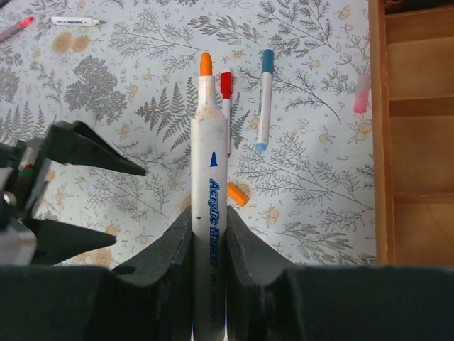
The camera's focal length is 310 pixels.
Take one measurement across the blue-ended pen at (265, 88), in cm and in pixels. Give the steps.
Actual size ~ 12.4 cm
Opposite edges: (261, 151), (269, 49)
Size in the image = sqrt((269 - 261)**2 + (151 - 49)**2) = 102 px
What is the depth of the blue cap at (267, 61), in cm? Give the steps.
Actual size ~ 2.8 cm
Opposite edges: (267, 49), (267, 72)
Size in the image = 72 - 49 = 23 px
Distance = focal length * actual size / size in the image = 310 * 2.8 / 23 = 37.7 cm
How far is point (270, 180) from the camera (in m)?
0.340
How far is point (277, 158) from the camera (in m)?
0.343
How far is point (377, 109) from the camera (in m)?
0.290
